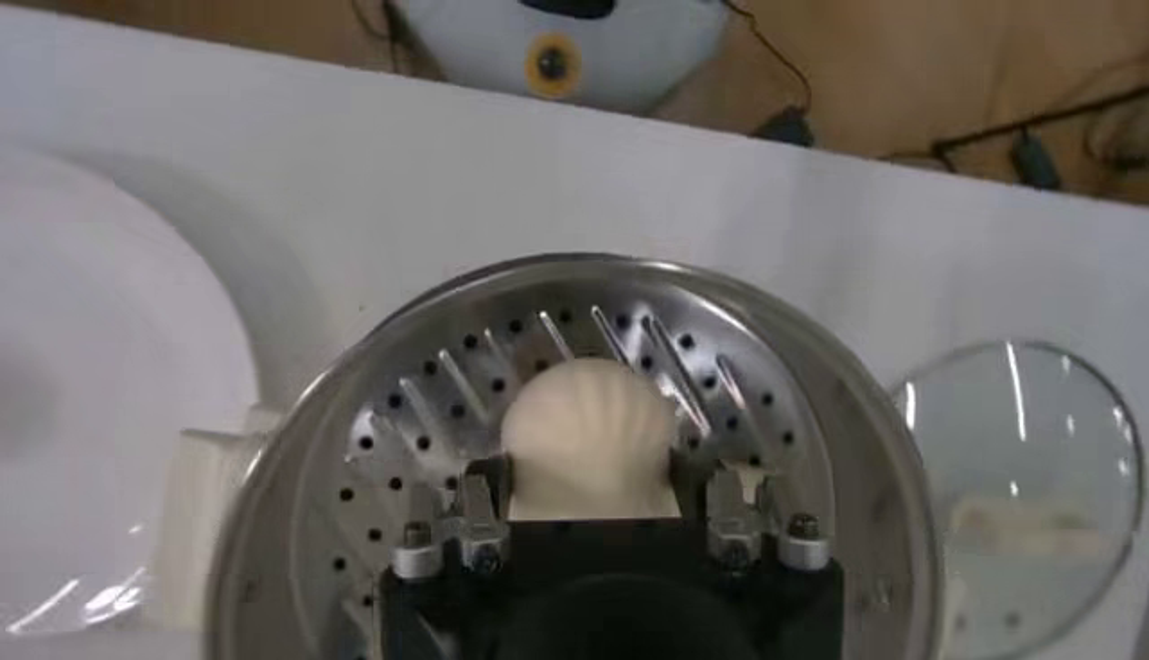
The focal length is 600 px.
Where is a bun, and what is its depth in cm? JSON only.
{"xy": [591, 422], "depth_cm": 23.6}
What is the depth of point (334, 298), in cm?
41.8
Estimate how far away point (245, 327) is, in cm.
40.4
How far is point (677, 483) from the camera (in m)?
0.231
